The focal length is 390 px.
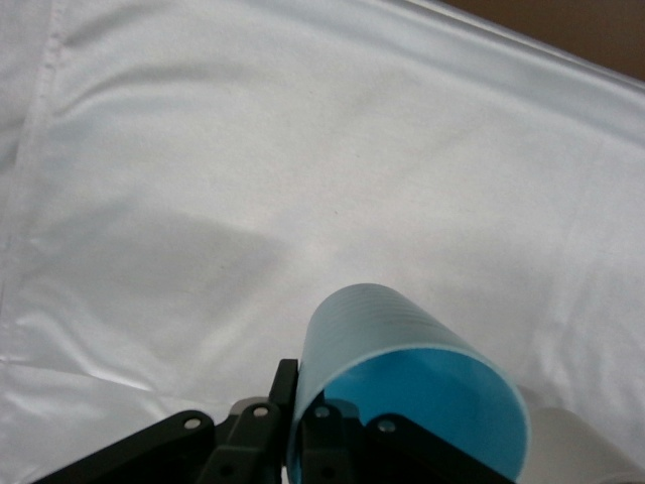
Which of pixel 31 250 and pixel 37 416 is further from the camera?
pixel 37 416

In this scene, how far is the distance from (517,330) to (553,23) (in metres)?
0.25

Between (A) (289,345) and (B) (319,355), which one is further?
(A) (289,345)

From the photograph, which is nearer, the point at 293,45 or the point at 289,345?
the point at 293,45

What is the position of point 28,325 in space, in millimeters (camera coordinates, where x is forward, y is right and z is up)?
(316, -242, -64)

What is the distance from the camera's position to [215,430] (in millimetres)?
114

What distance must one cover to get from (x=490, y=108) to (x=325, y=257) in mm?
178

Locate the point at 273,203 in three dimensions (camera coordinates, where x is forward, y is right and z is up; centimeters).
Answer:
(31.2, -4.1, 3.4)

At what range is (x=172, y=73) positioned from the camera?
29.1 centimetres

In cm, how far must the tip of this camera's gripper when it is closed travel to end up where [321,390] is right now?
4.4

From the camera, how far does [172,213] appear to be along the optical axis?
0.31 m

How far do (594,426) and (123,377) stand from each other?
1.403 feet

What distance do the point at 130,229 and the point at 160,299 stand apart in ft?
0.20

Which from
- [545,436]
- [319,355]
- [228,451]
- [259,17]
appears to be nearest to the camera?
[228,451]

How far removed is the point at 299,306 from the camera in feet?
1.07

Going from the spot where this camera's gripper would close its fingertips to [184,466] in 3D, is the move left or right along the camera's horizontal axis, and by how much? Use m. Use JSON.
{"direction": "left", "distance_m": 0.029}

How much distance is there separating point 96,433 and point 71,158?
232mm

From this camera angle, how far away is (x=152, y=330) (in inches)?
12.71

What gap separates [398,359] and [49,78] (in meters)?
0.32

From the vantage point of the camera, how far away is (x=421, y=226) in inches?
12.67

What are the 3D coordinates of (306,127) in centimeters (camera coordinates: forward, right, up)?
(30.3, -1.5, 9.2)

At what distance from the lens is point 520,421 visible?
0.444 feet

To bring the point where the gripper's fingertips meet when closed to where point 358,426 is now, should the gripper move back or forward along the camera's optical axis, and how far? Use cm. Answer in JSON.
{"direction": "back", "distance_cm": 4.5}

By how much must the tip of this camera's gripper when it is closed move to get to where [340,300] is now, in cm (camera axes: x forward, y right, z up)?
(2.7, 1.7, 3.6)

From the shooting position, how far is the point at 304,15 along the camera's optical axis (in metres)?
0.29

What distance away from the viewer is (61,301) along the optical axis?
12.37 inches

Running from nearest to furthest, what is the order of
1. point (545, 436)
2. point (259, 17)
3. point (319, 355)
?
point (319, 355)
point (259, 17)
point (545, 436)
